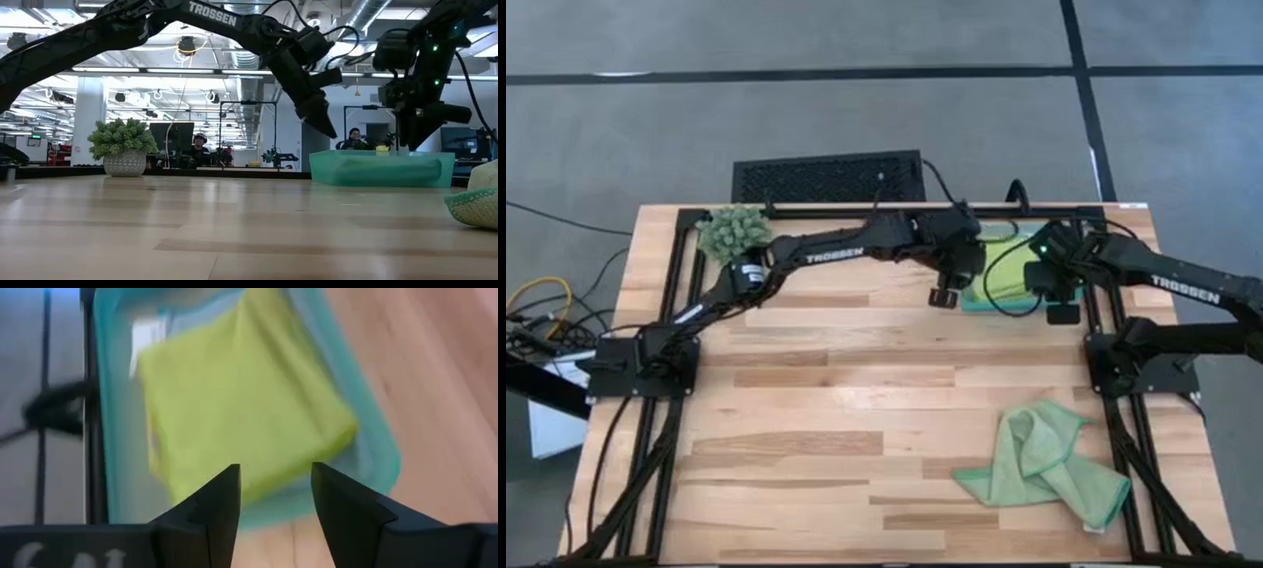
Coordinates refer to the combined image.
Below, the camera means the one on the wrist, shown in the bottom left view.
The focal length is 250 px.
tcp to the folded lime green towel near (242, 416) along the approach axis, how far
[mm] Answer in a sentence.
To be level with the folded lime green towel near (242, 416), the gripper must still advance 91 millimetres.

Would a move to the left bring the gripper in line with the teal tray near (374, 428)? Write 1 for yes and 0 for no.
0

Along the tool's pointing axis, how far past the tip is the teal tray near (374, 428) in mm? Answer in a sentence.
To be level with the teal tray near (374, 428), the gripper must still advance 81 millimetres.

